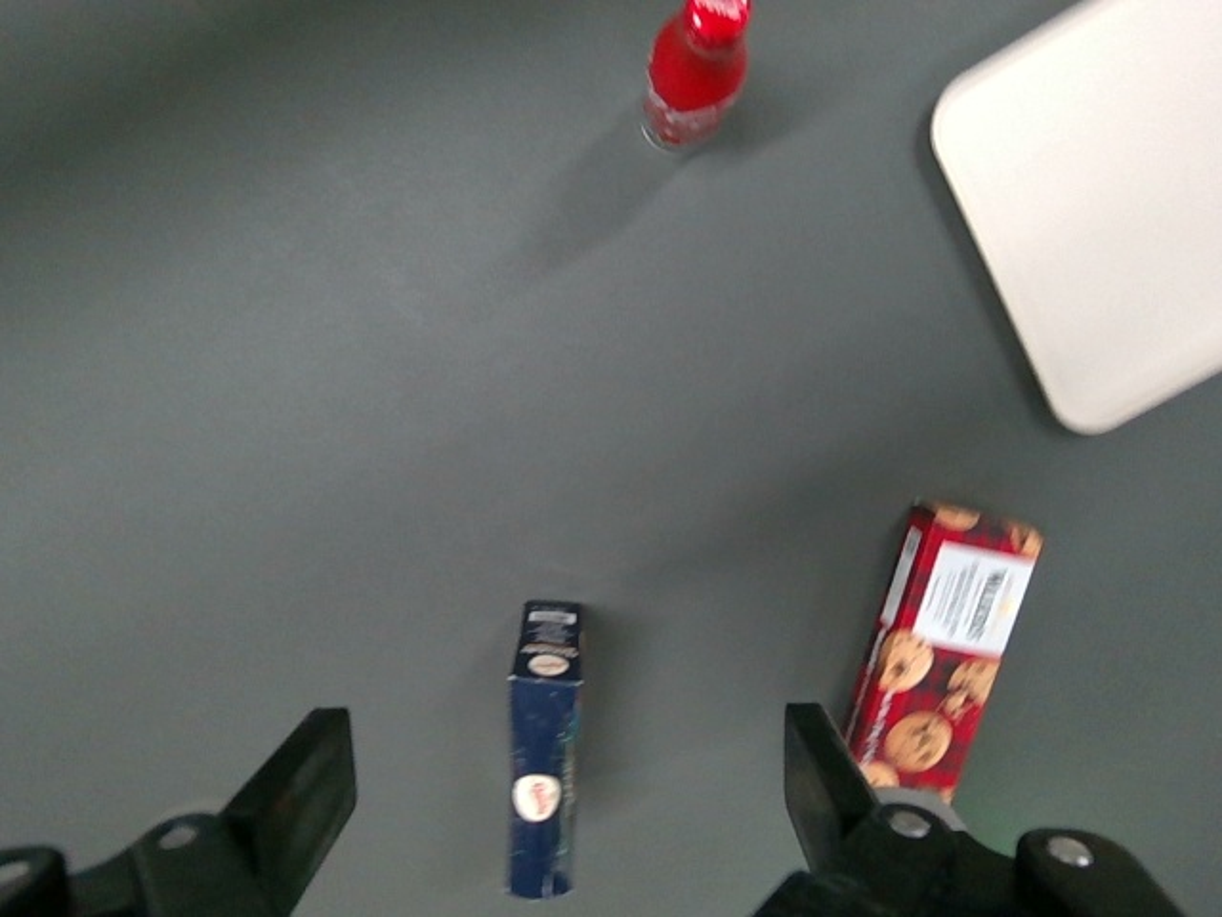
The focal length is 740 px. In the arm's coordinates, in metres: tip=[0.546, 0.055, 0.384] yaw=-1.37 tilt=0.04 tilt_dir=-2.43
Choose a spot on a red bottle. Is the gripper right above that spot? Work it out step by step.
Red bottle: pixel (690, 65)
Spot straight below the gripper: (585, 442)
Error right in the picture ≈ 0.059 m
Error up in the picture ≈ 0.208 m
Picture right, in the arm's axes = (cos(yaw), sin(yaw)) = (cos(-1.37), sin(-1.37)) = (0.199, -0.980)
Picture up, in the arm's axes = (-sin(yaw), cos(yaw)) = (0.980, 0.199)
Move = error right × picture right + error up × picture up = 0.059 × (0.199, -0.980) + 0.208 × (0.980, 0.199) = (0.216, -0.016) m
New position = tip + move = (0.546, 0.055) + (0.216, -0.016) = (0.762, 0.039) m
Distance to move = √(0.216² + (-0.016)²) = 0.217 m
Lined up (within 0.02 m)? 0.217 ≥ 0.02, so no
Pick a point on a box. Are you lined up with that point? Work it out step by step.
Box: pixel (965, 562)
Spot straight below the gripper: (585, 442)
Error right in the picture ≈ 0.248 m
Error up in the picture ≈ -0.077 m
Picture right, in the arm's axes = (cos(yaw), sin(yaw)) = (cos(-1.37), sin(-1.37)) = (0.199, -0.980)
Picture up, in the arm's axes = (-sin(yaw), cos(yaw)) = (0.980, 0.199)
Move = error right × picture right + error up × picture up = 0.248 × (0.199, -0.980) + (-0.077) × (0.980, 0.199) = (-0.026, -0.258) m
New position = tip + move = (0.546, 0.055) + (-0.026, -0.258) = (0.520, -0.203) m
Distance to move = √((-0.026)² + (-0.258)²) = 0.259 m
Lined up (within 0.02 m)? 0.259 ≥ 0.02, so no
